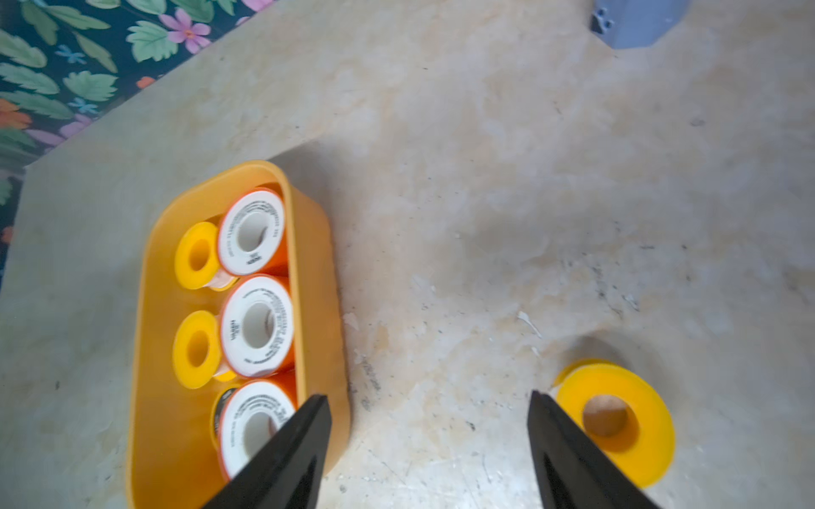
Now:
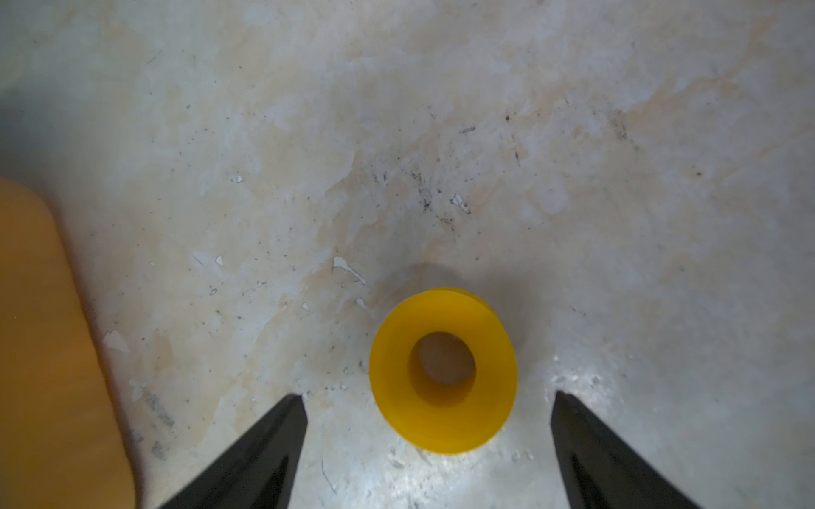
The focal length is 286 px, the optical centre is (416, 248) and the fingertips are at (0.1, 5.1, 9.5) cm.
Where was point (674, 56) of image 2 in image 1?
out of view
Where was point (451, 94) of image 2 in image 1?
[637, 217]
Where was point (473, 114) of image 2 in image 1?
[654, 237]
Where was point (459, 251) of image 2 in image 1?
[624, 337]
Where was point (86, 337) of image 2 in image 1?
[337, 311]
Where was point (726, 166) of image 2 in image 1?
out of view
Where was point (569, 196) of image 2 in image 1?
[733, 322]
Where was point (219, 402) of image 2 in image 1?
[414, 386]
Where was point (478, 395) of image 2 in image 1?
[640, 453]
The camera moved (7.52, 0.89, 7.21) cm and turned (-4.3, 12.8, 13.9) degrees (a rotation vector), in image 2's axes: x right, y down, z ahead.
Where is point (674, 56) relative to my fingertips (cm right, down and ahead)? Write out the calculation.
Match in image 1: out of view, so can't triangulate
Depth by eye ≈ 13.0 cm
Right of the camera ≈ 11.7 cm
Down from the camera ≈ -8.2 cm
From the fingertips = (right, down, depth) - fingertips = (11.7, -8.2, 13.0) - (0.1, 5.1, 9.5) = (11.6, -13.3, 3.5) cm
Would closing now pinch that exact spot? no
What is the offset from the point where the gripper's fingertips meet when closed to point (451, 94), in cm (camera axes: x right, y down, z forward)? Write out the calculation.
Match in image 1: (637, 217)
Lens distortion: small
Corrected for the turn = (637, 217) rotated by (4.3, -12.8, -13.9) degrees = (538, 161)
Disparity in x = 538 - 451 = 87 px
Pixels from centre = 538 - 416 = 122 px
Depth = (focal length * move right - pixels from centre * move ahead) / disparity = (286 * 7.52 - 122 * 7.21) / 87 = (2150.72 - 879.62) / 87 = 1271.1 / 87 = 14.6 cm
Right of the camera ≈ 1.7 cm
Down from the camera ≈ -7.4 cm
From the fingertips = (right, down, depth) - fingertips = (1.7, -7.4, 14.6) - (0.1, 5.1, 9.5) = (1.6, -12.5, 5.1) cm
Would closing now pinch that exact spot? no
